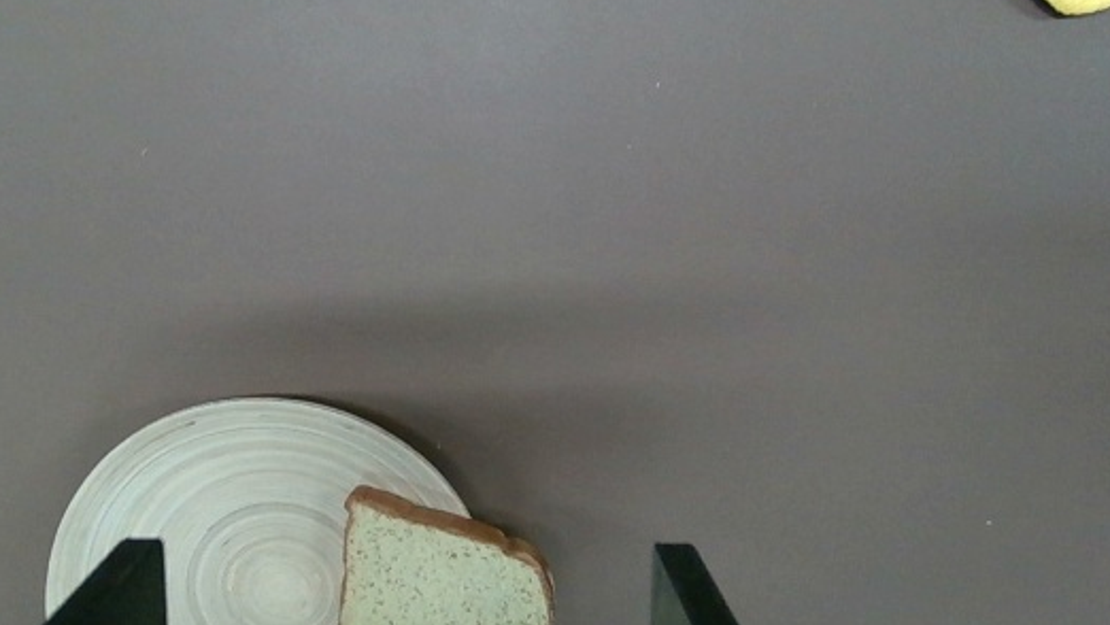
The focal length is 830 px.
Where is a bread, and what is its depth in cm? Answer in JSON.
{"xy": [445, 594], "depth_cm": 52.7}
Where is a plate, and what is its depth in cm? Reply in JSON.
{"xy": [241, 483], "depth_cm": 55.8}
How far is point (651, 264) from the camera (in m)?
0.548
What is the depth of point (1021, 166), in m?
0.532
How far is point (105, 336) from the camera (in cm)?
56.1
